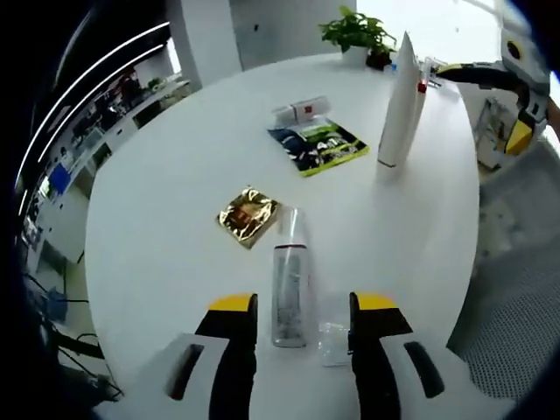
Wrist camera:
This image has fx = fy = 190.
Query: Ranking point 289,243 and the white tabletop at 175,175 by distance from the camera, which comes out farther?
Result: the white tabletop at 175,175
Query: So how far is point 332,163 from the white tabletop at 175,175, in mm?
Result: 272 millimetres
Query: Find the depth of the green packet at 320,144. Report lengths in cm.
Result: 26.8 centimetres
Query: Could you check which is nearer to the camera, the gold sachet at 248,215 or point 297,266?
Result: point 297,266
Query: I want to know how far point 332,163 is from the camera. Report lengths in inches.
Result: 9.7 inches
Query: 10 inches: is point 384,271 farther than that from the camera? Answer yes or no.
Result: no
